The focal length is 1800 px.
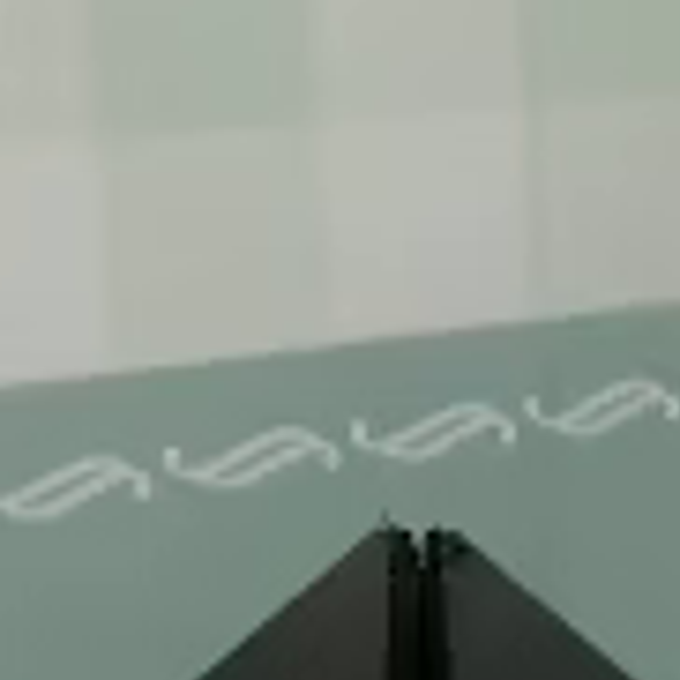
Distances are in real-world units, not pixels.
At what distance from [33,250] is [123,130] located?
0.084 feet

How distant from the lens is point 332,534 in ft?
1.101

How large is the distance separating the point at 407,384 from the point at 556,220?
0.042 m

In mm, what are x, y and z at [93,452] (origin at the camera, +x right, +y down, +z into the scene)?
(-43, 20, 320)

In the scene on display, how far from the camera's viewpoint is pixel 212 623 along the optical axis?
0.332 meters

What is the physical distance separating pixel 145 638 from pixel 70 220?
0.255ft

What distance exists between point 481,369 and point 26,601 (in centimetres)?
9.3

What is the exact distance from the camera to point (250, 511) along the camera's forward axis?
1.083 ft

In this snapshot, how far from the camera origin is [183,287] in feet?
1.045

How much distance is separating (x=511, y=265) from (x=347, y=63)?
0.049 metres

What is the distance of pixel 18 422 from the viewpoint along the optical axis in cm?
31.5

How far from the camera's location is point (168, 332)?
1.048ft

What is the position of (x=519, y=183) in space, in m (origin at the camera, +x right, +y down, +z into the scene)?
(0.033, -0.029, 0.332)

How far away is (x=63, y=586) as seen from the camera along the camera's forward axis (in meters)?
0.323

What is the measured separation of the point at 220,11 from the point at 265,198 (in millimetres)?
34

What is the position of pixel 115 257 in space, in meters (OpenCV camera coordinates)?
(-0.039, -0.014, 0.314)

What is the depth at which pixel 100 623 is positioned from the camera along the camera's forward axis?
32.6 centimetres

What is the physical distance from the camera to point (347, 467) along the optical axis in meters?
0.334
